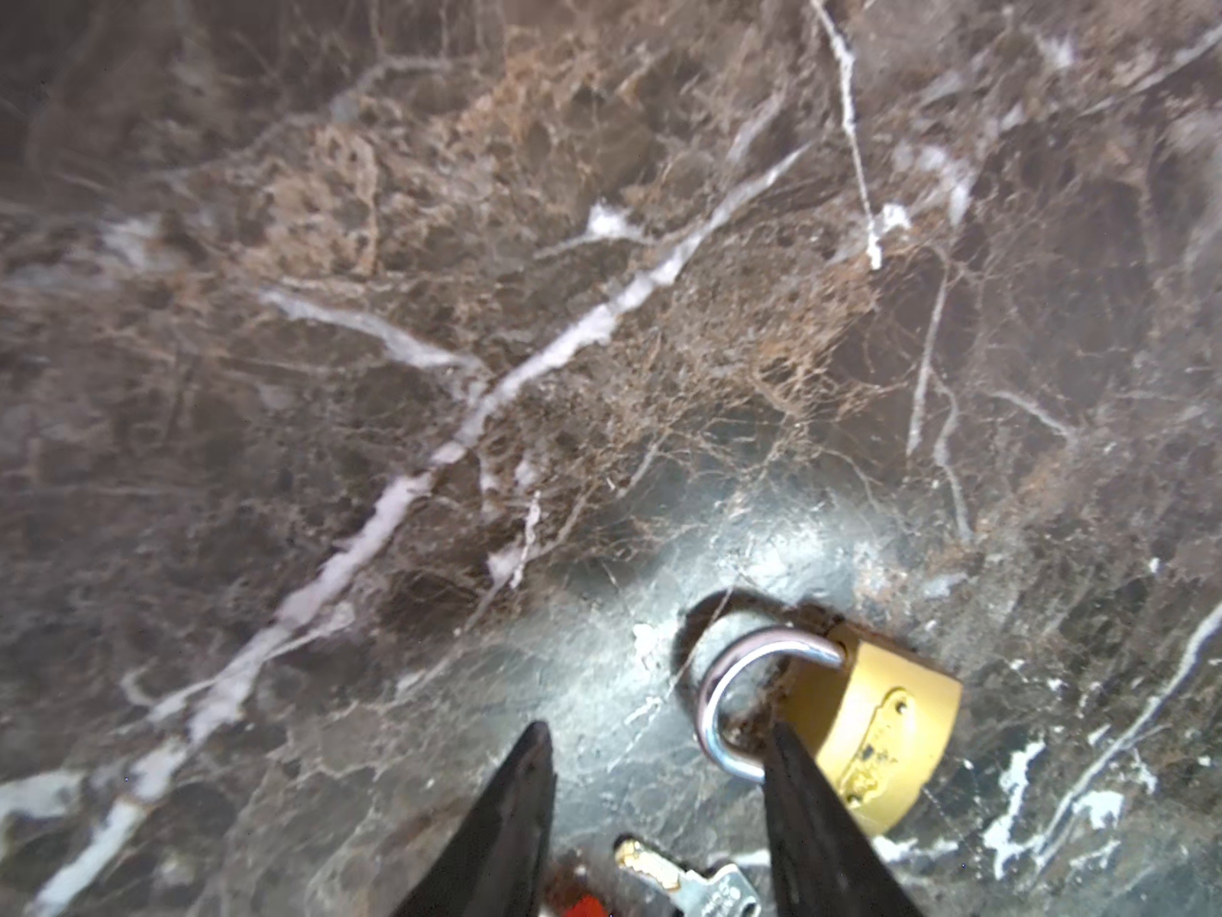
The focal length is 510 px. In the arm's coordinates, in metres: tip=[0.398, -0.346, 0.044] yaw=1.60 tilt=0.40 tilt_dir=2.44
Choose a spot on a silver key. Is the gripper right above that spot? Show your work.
Silver key: at (677, 886)
Going straight down, the gripper lands at: (613, 656)
Error right in the image: about 0.017 m
Error up in the image: about -0.068 m
Image right, in the arm's axes = (cos(yaw), sin(yaw)) = (cos(1.60), sin(1.60)) = (-0.029, 1.000)
Image up, in the arm's axes = (-sin(yaw), cos(yaw)) = (-1.000, -0.029)
Move = error right * image right + error up * image up = 0.017 * (-0.029, 1.000) + (-0.068) * (-1.000, -0.029) = (0.068, 0.019) m
New position = tip + move = (0.398, -0.346) + (0.068, 0.019) = (0.466, -0.327) m
Distance to move = sqrt(0.068^2 + 0.019^2) = 0.071 m
Lined up (within 0.02 m)? 0.071 >= 0.02, so no
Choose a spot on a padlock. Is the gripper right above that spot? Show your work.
Padlock: at (871, 711)
Going straight down, the gripper lands at: (613, 656)
Error right in the image: about 0.063 m
Error up in the image: about -0.015 m
Image right, in the arm's axes = (cos(yaw), sin(yaw)) = (cos(1.60), sin(1.60)) = (-0.029, 1.000)
Image up, in the arm's axes = (-sin(yaw), cos(yaw)) = (-1.000, -0.029)
Move = error right * image right + error up * image up = 0.063 * (-0.029, 1.000) + (-0.015) * (-1.000, -0.029) = (0.013, 0.063) m
New position = tip + move = (0.398, -0.346) + (0.013, 0.063) = (0.411, -0.283) m
Distance to move = sqrt(0.013^2 + 0.063^2) = 0.064 m
Lined up (within 0.02 m)? 0.064 >= 0.02, so no
